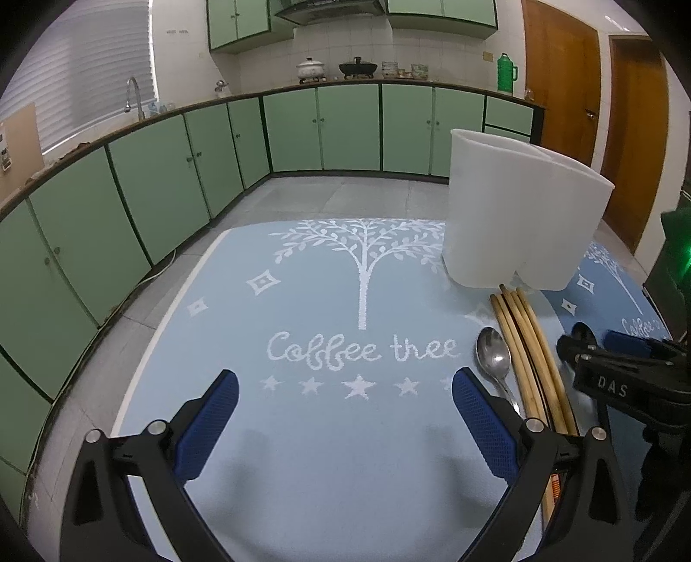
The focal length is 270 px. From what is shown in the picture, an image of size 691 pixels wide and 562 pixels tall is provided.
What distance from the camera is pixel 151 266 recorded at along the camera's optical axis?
3.565 feet

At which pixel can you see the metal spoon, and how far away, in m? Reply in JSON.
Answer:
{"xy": [493, 357], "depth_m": 0.153}

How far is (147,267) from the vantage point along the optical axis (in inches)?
41.79

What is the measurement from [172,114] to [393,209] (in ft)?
4.466

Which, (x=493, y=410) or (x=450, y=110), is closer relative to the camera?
(x=493, y=410)

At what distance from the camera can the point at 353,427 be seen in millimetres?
135

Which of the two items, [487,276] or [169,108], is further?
[169,108]

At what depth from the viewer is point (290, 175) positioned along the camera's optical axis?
205.7cm

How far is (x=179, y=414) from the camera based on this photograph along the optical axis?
0.236 feet

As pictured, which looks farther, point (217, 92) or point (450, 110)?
point (217, 92)

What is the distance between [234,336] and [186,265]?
1237 millimetres

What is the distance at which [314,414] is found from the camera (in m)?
0.142

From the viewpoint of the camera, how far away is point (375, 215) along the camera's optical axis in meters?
1.415

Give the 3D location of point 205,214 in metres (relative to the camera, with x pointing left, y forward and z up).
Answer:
(0.828, 1.369, 0.473)

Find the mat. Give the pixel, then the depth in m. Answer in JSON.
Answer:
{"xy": [302, 454], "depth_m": 0.124}

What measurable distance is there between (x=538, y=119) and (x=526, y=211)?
6.439ft

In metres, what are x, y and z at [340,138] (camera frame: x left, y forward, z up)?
(0.037, 1.736, 1.162)

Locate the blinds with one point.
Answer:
(82,91)

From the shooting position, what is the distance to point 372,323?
0.622 feet

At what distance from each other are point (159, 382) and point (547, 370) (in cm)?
28.0
